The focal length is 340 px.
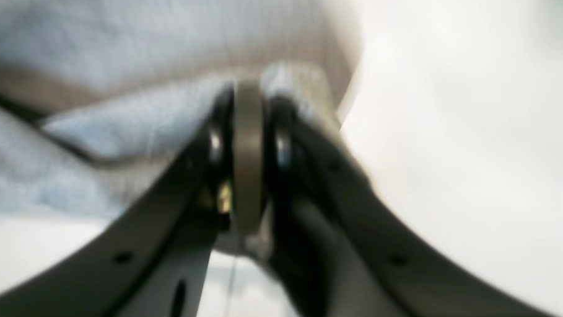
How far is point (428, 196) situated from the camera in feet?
0.773

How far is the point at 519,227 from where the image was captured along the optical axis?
233mm

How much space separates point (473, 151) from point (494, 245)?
6.4cm

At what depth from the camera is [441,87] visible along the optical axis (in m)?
0.223

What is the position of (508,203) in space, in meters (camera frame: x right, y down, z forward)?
(0.146, 0.029, 0.231)

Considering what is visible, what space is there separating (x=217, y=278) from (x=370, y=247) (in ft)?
0.710

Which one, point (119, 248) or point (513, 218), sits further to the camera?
point (513, 218)

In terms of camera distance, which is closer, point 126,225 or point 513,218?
point 126,225

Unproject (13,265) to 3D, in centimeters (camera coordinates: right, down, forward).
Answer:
(-22.7, 9.1, 27.7)

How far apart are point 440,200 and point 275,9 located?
0.164m

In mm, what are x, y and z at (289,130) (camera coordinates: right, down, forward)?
(2, -8, 92)

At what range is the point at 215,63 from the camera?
0.690 feet

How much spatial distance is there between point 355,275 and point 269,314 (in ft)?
0.701

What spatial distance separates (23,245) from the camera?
0.896ft

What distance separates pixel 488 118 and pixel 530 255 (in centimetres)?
9.3

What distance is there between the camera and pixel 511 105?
0.721 ft

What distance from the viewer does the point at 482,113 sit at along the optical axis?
0.223 m

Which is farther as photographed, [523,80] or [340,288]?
[523,80]

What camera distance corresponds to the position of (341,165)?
84 millimetres

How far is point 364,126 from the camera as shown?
0.764 feet

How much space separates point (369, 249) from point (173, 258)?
3.7 centimetres
